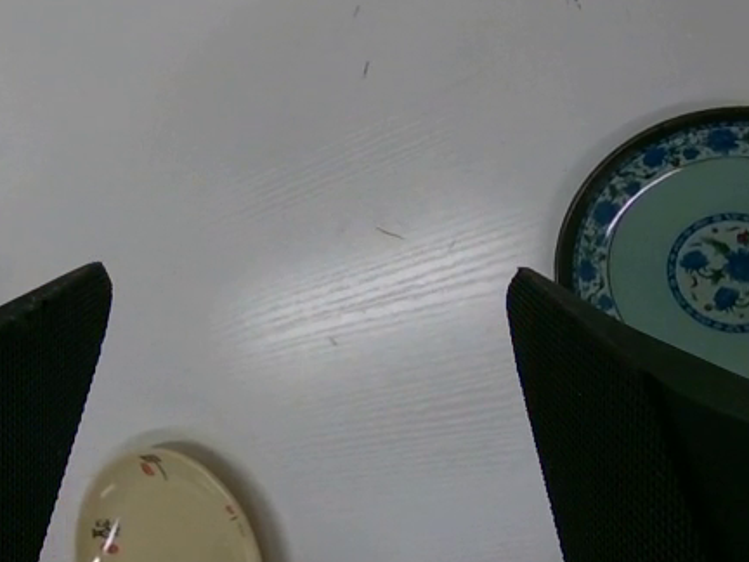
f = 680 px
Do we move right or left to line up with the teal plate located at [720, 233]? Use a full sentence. In this image, the teal plate located at [720, 233] sits on the gripper's right.
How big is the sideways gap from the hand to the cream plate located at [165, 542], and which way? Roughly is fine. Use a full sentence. Laterally, the cream plate located at [165, 542] lies away from the gripper tips by 102 mm to the left.
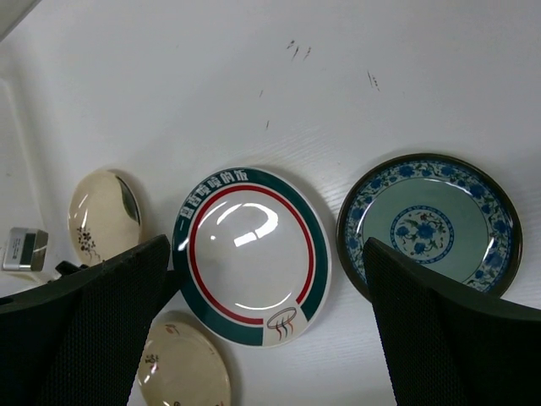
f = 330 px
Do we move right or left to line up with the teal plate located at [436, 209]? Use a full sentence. In this image, the teal plate located at [436, 209] sits on the gripper's right.
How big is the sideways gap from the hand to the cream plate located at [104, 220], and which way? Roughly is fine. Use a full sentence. Laterally, the cream plate located at [104, 220] lies away from the gripper tips by 249 mm to the left.
